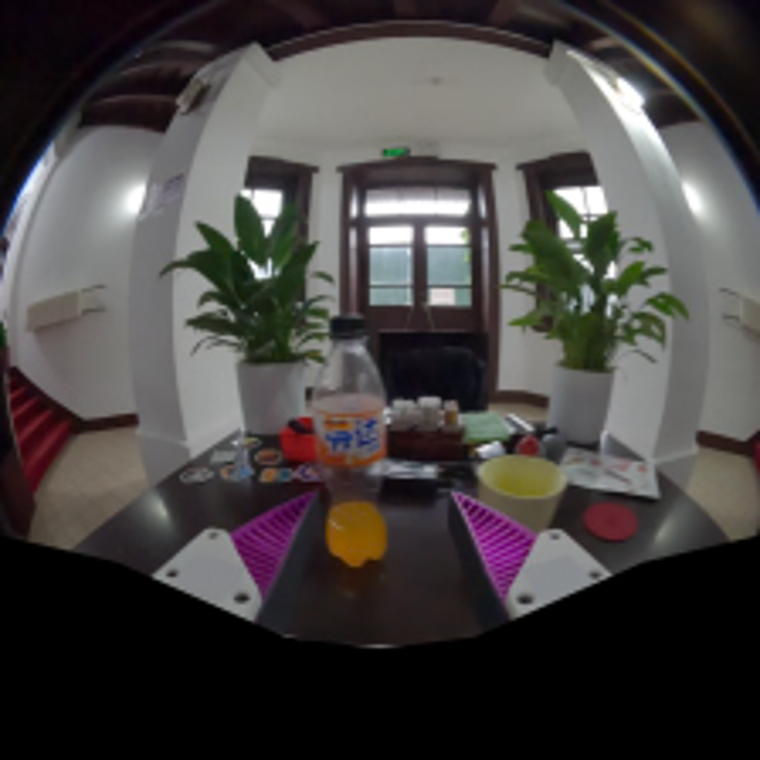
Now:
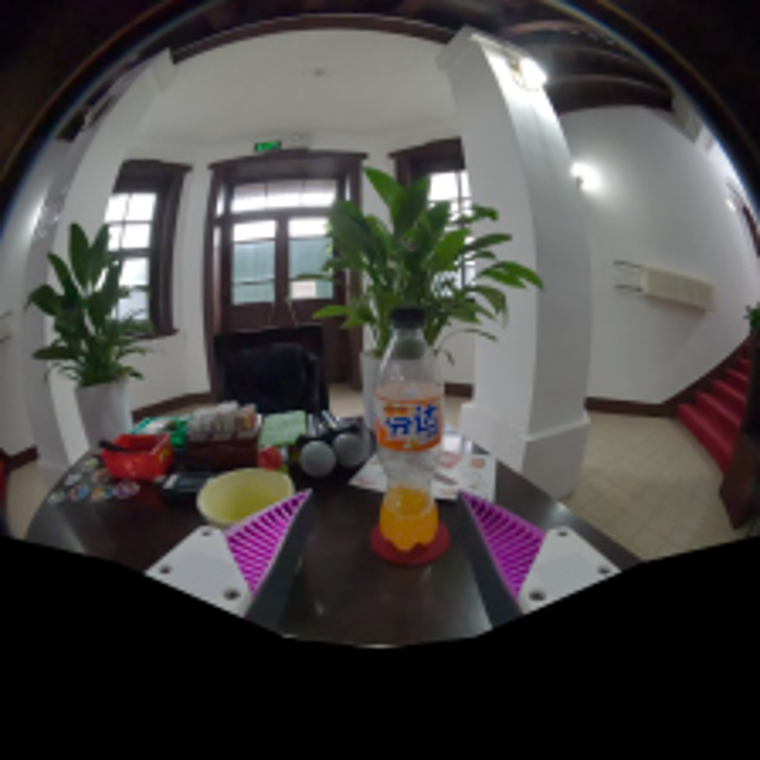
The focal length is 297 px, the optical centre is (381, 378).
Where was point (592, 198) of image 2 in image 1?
[698, 220]
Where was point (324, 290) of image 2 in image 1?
[462, 298]
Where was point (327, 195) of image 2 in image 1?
[460, 204]
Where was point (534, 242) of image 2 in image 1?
[669, 270]
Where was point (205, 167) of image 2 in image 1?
[333, 170]
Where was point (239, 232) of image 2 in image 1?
[374, 235]
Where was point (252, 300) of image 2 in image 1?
[390, 303]
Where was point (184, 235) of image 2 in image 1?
[319, 234]
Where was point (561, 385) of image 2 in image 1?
[684, 411]
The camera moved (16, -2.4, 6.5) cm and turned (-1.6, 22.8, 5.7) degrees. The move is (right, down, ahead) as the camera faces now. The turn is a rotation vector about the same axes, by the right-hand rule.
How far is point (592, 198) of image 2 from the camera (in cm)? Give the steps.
Same point in image 1: (698, 220)
Lens distortion: too large to triangulate
Depth ≈ 176.5 cm
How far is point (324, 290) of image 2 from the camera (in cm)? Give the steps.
Same point in image 1: (462, 298)
Lens distortion: small
With the camera's turn undone = (462, 298) rotated by (1.6, -22.8, -5.7) degrees = (333, 289)
Shift in x = 333 - 324 = 9 px, too small to triangulate
Depth ≈ 328.6 cm
